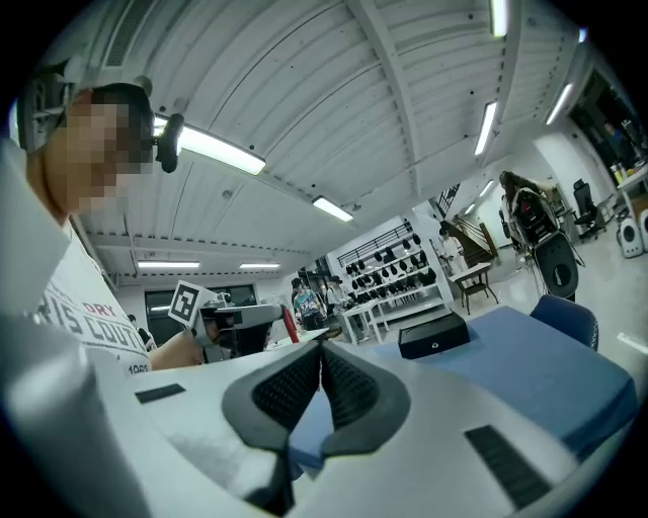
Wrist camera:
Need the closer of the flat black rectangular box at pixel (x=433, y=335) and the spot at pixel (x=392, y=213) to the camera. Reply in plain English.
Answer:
The flat black rectangular box at pixel (x=433, y=335) and the spot at pixel (x=392, y=213) differ in depth, and the closer of them is the flat black rectangular box at pixel (x=433, y=335).
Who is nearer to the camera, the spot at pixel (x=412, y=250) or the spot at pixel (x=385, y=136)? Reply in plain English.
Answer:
Of the spot at pixel (x=412, y=250) and the spot at pixel (x=385, y=136), the shallower in depth is the spot at pixel (x=385, y=136).
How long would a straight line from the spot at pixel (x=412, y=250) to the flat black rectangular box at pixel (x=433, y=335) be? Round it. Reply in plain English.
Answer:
From the spot at pixel (x=412, y=250) to the flat black rectangular box at pixel (x=433, y=335) it is 3.3 metres.
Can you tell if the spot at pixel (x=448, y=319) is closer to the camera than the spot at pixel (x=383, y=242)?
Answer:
yes
